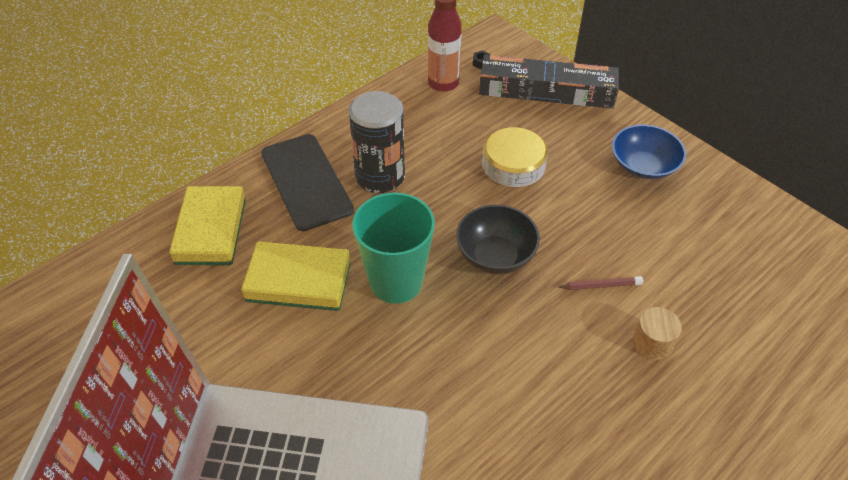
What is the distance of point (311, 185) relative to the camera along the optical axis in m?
1.005

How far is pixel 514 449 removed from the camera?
78.4 centimetres

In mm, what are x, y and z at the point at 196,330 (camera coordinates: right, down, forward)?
(-257, 102, 874)

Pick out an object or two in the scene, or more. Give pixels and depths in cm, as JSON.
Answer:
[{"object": "sponge", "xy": [208, 225], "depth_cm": 94.0}, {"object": "pencil", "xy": [602, 283], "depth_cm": 90.4}]

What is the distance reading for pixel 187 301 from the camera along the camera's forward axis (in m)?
0.899

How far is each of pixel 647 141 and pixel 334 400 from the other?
557 millimetres

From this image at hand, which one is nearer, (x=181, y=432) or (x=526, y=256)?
(x=181, y=432)

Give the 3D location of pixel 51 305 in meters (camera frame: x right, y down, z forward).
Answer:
(-0.431, 0.076, 0.895)

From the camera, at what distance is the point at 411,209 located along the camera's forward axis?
869mm

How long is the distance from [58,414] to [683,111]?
1.182m

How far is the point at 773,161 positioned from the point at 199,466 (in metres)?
1.052

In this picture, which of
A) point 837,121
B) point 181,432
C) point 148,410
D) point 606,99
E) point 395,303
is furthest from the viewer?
point 837,121

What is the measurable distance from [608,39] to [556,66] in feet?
1.311

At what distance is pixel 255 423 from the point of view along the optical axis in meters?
0.789

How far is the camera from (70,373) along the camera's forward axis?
1.905 ft

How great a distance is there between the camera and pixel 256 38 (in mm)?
2681

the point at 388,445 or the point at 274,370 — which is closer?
the point at 388,445

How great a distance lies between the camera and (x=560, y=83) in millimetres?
1092
